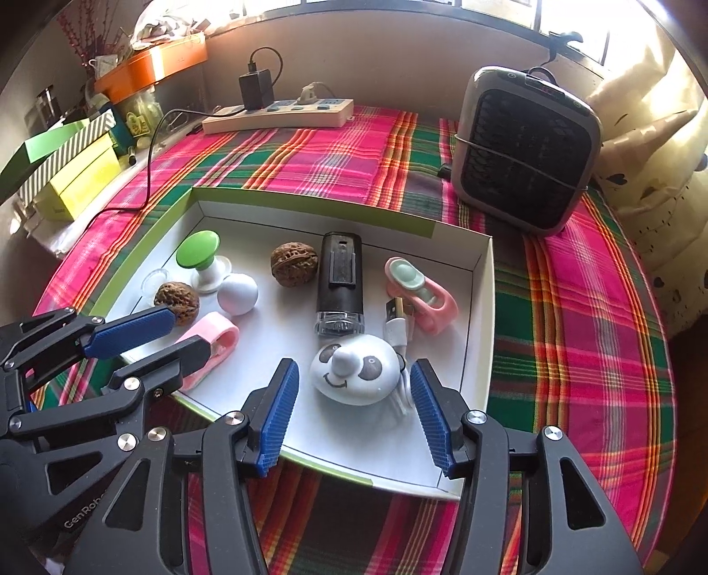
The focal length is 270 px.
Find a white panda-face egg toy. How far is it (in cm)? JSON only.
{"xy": [355, 370], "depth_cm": 12.0}
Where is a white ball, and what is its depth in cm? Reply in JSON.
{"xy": [237, 296], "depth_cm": 14.9}
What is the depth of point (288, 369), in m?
0.11
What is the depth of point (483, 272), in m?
0.15
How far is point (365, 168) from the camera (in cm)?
25.9
